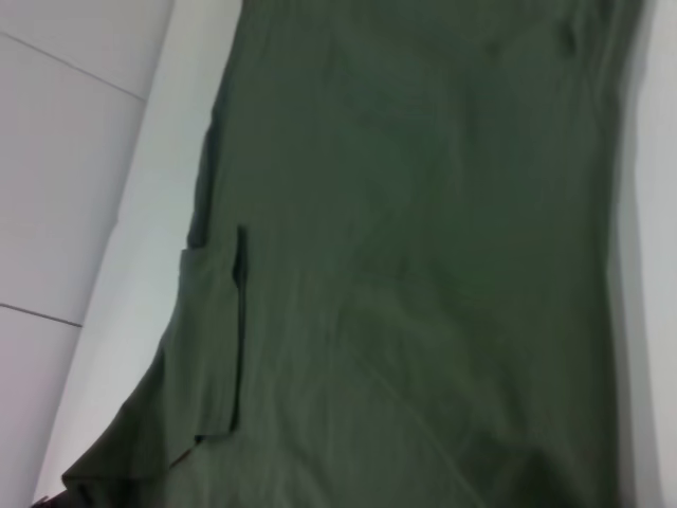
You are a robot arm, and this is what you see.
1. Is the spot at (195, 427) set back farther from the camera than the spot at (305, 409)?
Yes.
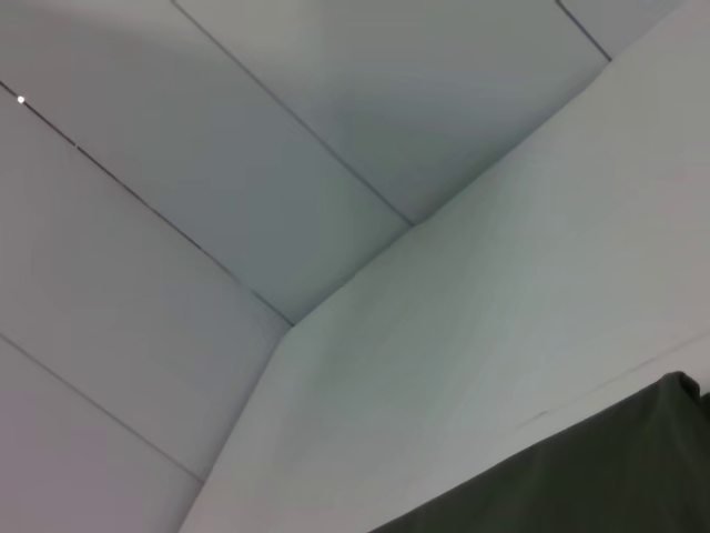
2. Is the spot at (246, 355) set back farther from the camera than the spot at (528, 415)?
Yes.
